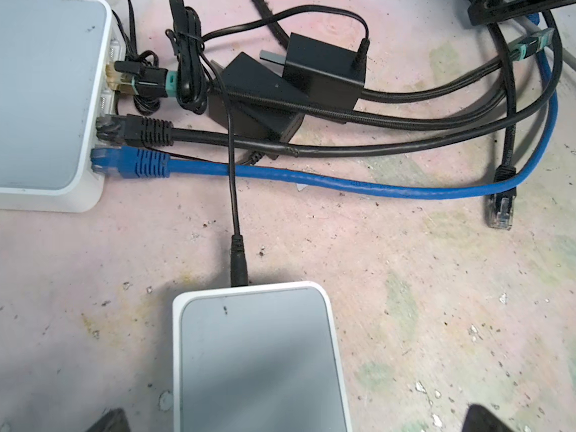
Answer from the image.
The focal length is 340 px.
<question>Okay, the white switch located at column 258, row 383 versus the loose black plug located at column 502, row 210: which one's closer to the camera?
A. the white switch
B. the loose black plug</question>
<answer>A</answer>
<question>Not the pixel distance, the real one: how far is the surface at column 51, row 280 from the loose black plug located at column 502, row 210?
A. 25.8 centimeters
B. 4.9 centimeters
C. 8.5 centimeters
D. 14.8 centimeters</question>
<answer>A</answer>
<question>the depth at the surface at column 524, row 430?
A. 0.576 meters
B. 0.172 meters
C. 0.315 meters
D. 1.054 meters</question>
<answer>B</answer>
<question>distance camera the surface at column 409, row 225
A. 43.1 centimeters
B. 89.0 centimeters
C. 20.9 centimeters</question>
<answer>C</answer>
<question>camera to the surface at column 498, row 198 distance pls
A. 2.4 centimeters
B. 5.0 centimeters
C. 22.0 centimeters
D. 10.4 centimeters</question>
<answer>C</answer>
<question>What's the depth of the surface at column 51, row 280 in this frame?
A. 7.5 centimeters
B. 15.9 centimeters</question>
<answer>B</answer>
